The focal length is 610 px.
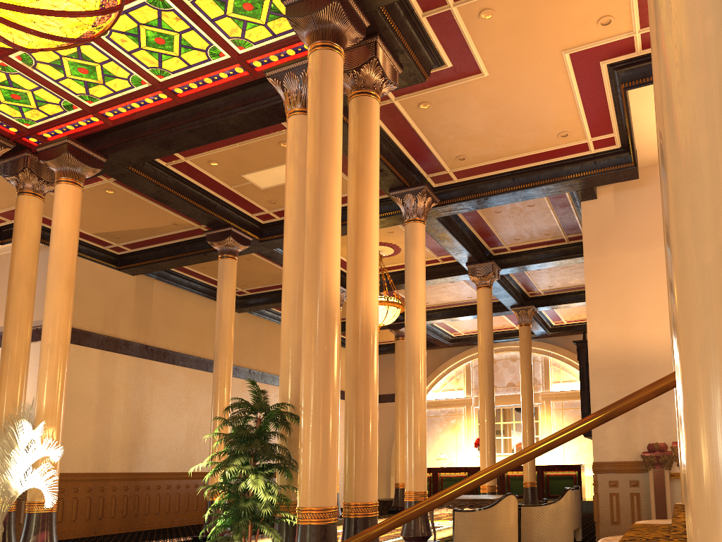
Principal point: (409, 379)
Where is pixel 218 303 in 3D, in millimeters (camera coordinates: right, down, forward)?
(-3635, -1451, 11641)

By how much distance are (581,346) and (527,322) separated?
7.16 m

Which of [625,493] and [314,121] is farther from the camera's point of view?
[625,493]

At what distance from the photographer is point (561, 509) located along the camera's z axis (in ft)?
31.5

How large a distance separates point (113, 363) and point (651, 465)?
11.4m

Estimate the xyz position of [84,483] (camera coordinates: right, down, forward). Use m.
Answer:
(-6.78, 2.17, 12.88)

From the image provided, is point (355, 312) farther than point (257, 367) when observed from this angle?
No

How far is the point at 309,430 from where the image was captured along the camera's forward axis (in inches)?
215

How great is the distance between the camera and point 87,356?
13148 millimetres

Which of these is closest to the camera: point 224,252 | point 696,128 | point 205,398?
point 696,128

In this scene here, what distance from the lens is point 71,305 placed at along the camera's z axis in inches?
337

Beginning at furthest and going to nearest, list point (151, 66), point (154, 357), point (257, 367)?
point (257, 367) > point (154, 357) > point (151, 66)

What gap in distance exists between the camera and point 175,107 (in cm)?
832

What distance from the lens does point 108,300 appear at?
13725 mm

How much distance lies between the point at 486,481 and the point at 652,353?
802 cm

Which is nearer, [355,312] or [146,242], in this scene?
[355,312]

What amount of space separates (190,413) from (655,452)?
11407 mm

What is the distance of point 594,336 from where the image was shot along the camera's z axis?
411 inches

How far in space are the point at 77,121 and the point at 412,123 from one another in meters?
4.73

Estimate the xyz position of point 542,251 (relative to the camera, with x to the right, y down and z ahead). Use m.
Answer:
(2.99, -2.92, 13.92)

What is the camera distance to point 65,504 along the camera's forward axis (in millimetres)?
12439

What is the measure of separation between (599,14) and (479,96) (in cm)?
188

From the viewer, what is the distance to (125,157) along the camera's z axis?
9.07 metres
